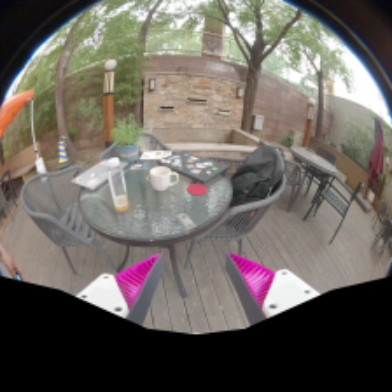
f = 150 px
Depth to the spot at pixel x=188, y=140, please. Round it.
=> 3.7 m
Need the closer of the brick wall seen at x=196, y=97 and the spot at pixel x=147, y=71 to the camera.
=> the spot at pixel x=147, y=71
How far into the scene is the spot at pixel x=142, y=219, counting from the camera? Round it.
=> 0.4 m
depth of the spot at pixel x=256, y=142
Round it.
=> 3.0 m
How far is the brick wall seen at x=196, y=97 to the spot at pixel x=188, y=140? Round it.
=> 1.2 m
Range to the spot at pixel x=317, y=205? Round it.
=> 1.5 m
